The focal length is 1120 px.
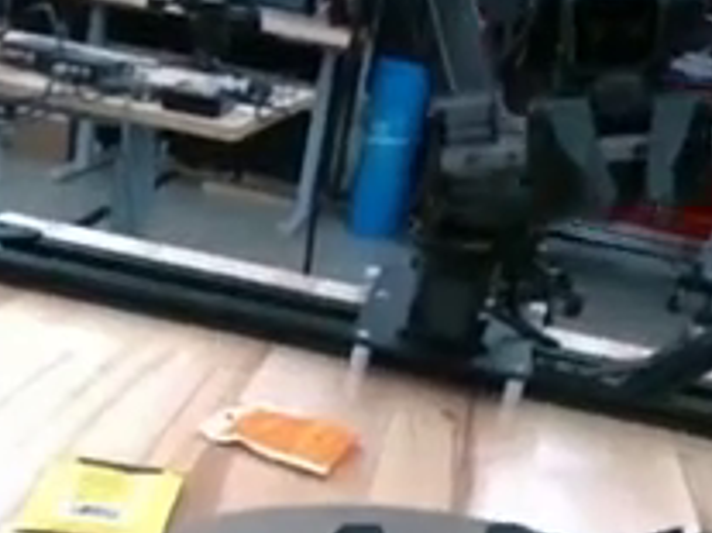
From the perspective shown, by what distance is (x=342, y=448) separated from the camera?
62.5 cm

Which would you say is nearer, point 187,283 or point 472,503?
point 472,503

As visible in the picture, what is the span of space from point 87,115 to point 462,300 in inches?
56.78

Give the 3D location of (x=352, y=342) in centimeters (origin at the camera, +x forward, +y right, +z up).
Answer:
(77.4, -0.3, -5.4)

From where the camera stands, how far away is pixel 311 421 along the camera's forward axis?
655 mm

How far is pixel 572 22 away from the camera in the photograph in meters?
0.555

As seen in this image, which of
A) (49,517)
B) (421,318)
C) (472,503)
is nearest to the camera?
(49,517)

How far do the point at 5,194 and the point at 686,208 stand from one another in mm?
3387

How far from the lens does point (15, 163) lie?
390.3 cm

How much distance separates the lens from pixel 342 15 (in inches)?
149.78

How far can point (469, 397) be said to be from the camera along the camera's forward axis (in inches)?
29.63

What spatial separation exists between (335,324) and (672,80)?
32.3 cm

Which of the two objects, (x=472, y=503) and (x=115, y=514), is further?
(x=472, y=503)

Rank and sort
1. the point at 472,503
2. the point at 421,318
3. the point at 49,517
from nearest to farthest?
the point at 49,517 < the point at 472,503 < the point at 421,318

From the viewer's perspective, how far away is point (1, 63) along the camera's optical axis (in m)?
2.178

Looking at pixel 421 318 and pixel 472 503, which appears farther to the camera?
pixel 421 318

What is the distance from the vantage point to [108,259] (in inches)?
33.31

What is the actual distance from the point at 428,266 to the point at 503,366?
8.6cm

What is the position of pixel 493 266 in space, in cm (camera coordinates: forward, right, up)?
(76.8, 9.3, -0.2)

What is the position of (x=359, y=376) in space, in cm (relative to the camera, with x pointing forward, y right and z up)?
(75.0, 0.2, -7.6)

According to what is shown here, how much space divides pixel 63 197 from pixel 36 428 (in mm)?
3228

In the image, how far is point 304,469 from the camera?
599mm

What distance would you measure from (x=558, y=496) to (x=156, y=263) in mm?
378
